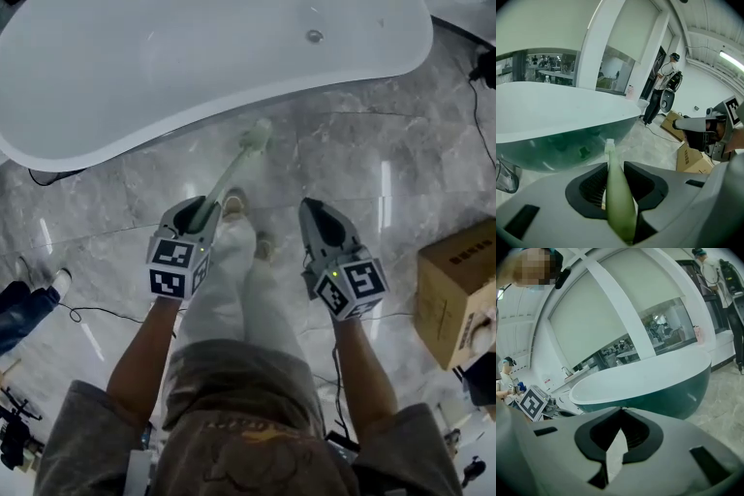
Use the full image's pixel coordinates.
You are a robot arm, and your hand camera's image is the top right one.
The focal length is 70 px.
the person located at (662, 87) observed depth: 1.2m
farther object (the surface at (643, 93) | the surface at (607, 127)): The surface at (643, 93)
the surface at (601, 137) z distance from camera: 0.4m
